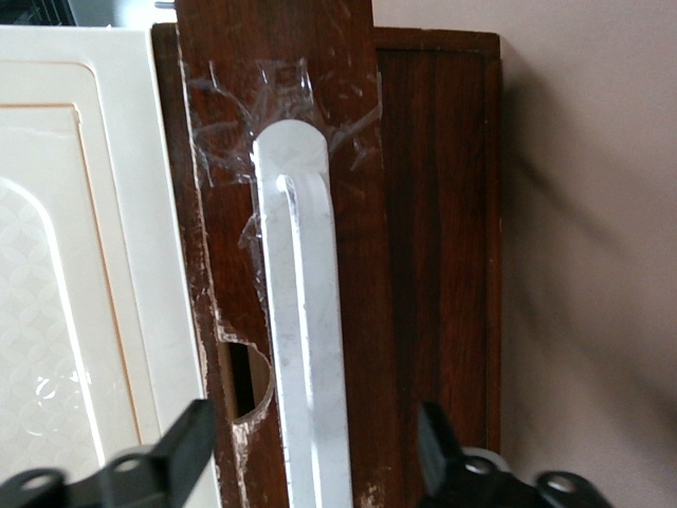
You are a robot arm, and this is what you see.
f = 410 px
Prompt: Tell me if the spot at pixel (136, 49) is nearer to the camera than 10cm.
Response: Nope.

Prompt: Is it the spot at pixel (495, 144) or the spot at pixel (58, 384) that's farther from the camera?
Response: The spot at pixel (495, 144).

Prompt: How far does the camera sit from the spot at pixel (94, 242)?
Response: 21.5cm.

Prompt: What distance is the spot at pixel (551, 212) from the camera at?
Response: 24.0cm.

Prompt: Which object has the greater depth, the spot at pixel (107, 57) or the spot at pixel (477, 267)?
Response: The spot at pixel (477, 267).

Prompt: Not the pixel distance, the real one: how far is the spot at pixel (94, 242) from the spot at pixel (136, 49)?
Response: 10.1cm.

